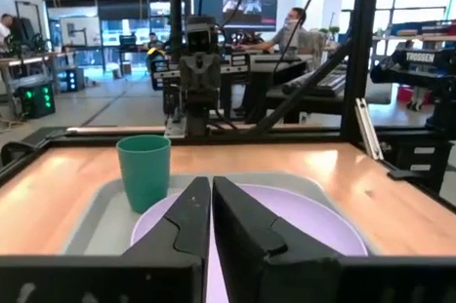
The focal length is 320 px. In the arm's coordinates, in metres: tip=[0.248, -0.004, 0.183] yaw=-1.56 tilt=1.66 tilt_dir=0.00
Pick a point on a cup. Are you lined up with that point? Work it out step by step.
Cup: at (144, 170)
Where the gripper would land, going straight down: below the picture
Offset right in the picture ~ -0.069 m
Offset up in the picture ~ 0.319 m
Picture right, in the arm's axes = (cos(yaw), sin(yaw)) = (cos(-1.56), sin(-1.56)) = (0.011, -1.000)
Picture up, in the arm's axes = (-sin(yaw), cos(yaw)) = (1.000, 0.011)
Move = offset right * picture right + offset up * picture up = -0.069 * (0.011, -1.000) + 0.319 * (1.000, 0.011) = (0.318, 0.073) m
New position = tip + move = (0.248, -0.004) + (0.318, 0.073) = (0.566, 0.069) m
Length of the move = sqrt(0.318**2 + 0.073**2) = 0.326 m
Lined up (within 0.02 m)? 0.326 >= 0.02, so no
